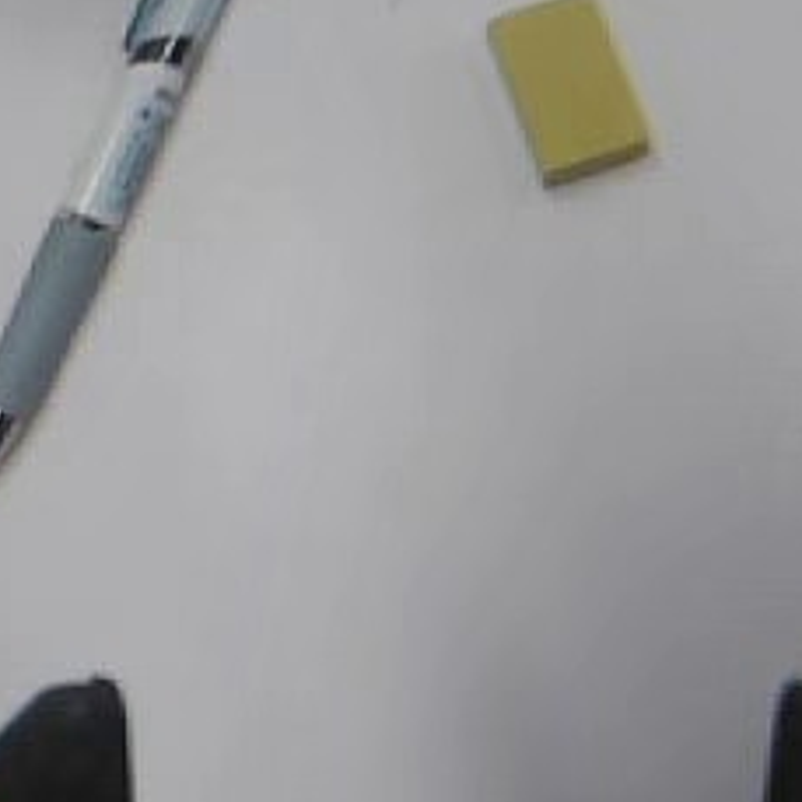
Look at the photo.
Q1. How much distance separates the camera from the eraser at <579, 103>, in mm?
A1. Roughly 313 millimetres.

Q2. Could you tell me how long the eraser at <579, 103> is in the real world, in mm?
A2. Maybe 33 millimetres.

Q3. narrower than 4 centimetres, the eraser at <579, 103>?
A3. Yep

